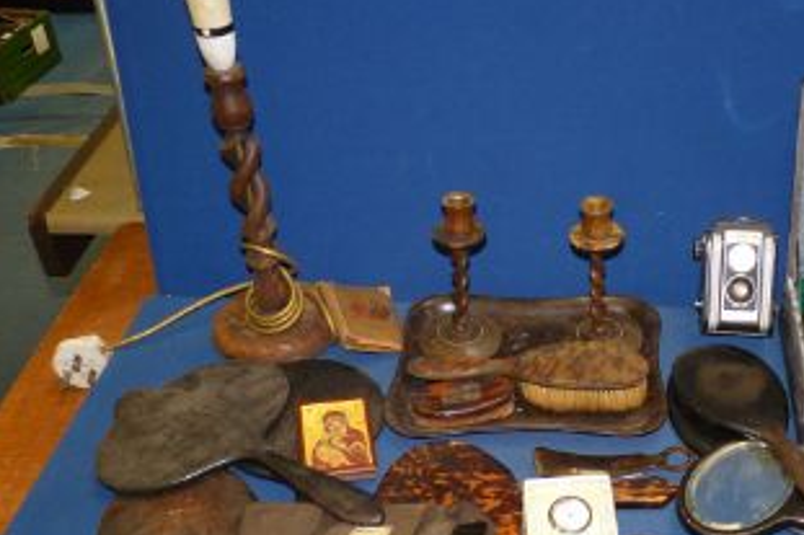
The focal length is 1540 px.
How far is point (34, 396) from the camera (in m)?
1.816
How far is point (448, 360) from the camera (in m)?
1.732
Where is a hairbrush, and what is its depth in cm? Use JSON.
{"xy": [559, 376], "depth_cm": 168.4}
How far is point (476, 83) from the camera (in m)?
1.745
